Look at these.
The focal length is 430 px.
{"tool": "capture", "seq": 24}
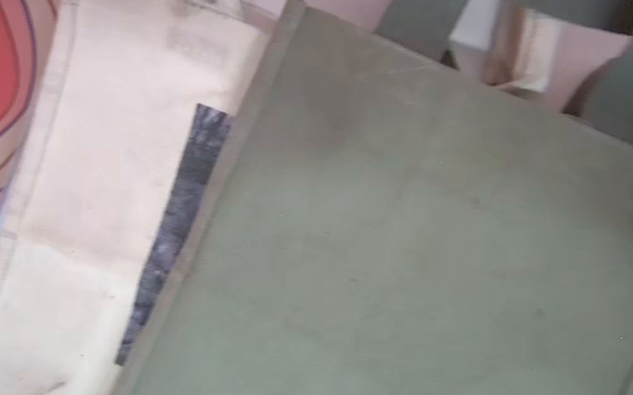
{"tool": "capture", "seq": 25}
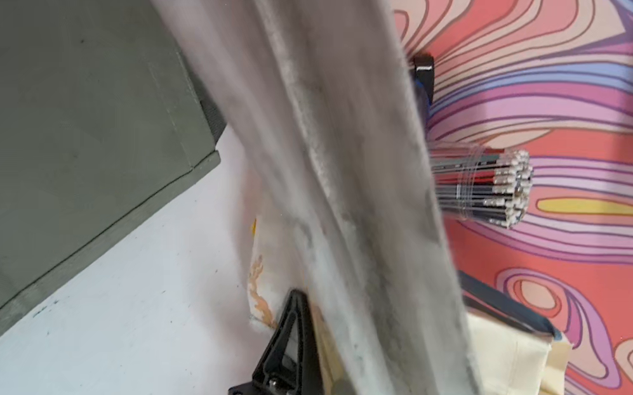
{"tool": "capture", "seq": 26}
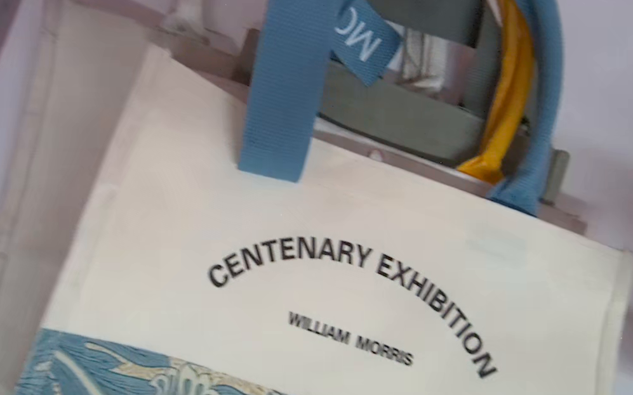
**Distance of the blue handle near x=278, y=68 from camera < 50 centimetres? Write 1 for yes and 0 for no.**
1

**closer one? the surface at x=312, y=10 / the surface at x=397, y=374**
The closer one is the surface at x=312, y=10.

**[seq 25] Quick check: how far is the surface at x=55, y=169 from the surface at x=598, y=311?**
My estimate is 80.0 centimetres.

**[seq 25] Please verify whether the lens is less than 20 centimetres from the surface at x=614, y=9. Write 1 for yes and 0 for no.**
0

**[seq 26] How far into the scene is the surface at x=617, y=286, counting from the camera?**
About 31.2 centimetres.

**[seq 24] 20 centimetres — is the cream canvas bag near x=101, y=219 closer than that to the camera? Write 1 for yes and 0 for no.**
0

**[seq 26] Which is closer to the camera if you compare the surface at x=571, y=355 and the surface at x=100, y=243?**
The surface at x=100, y=243, it seems.

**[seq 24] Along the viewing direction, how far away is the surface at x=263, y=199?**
24.6 centimetres from the camera.

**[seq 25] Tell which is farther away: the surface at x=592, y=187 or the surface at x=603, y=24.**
The surface at x=592, y=187 is the more distant one.

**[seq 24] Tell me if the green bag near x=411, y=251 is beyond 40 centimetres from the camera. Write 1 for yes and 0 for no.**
0

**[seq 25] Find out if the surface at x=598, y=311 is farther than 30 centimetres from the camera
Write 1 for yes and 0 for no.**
1

